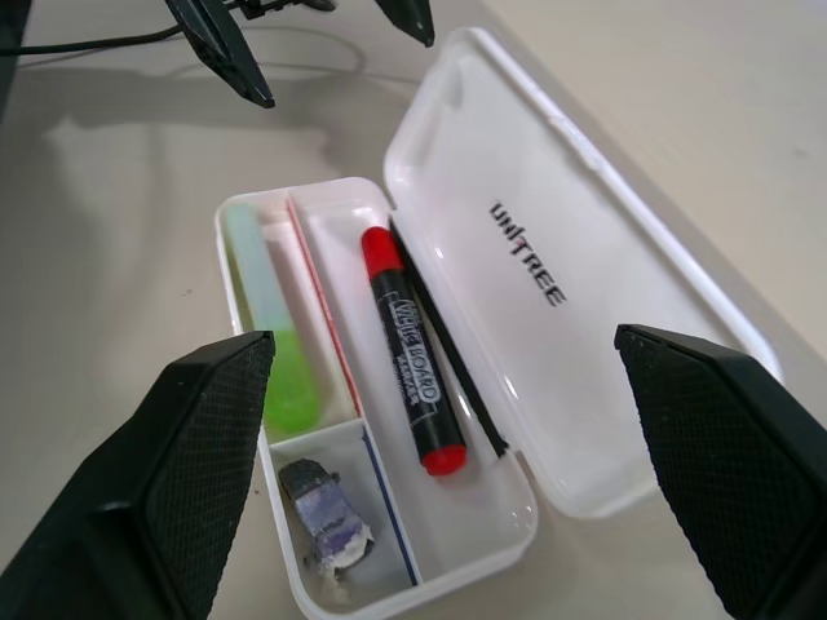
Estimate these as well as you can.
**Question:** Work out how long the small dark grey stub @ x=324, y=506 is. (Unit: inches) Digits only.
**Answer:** 1.5

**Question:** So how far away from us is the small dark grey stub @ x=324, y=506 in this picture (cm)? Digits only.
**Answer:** 17.3

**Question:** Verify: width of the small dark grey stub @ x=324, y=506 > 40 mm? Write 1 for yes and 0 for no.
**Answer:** 0

